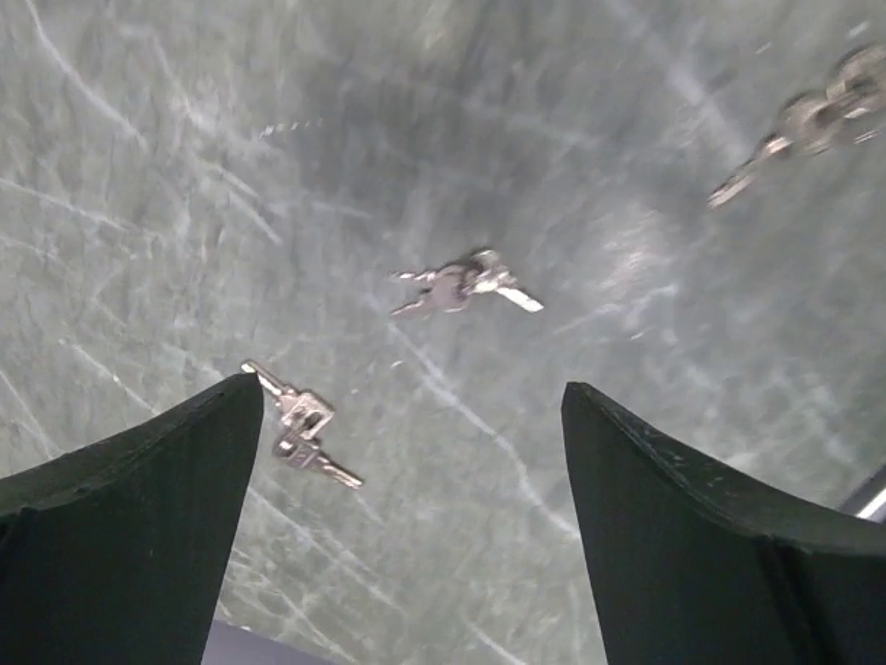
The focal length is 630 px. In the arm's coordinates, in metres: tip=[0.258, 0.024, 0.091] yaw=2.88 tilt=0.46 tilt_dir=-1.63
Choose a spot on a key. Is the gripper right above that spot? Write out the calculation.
Key: at (304, 409)
Where the gripper would land: (445, 267)
Error right in the image ≈ -0.057 m
Error up in the image ≈ -0.063 m
Image right, in the arm's axes = (cos(yaw), sin(yaw)) = (cos(2.88), sin(2.88)) = (-0.966, 0.259)
Image up, in the arm's axes = (-sin(yaw), cos(yaw)) = (-0.259, -0.966)
Move = error right * image right + error up * image up = -0.057 * (-0.966, 0.259) + (-0.063) * (-0.259, -0.966) = (0.071, 0.046) m
Target = tip + move = (0.258, 0.024) + (0.071, 0.046) = (0.329, 0.070) m
Distance to move = sqrt(0.071^2 + 0.046^2) = 0.085 m
Lined up (within 0.02 m)? 0.085 >= 0.02, so no
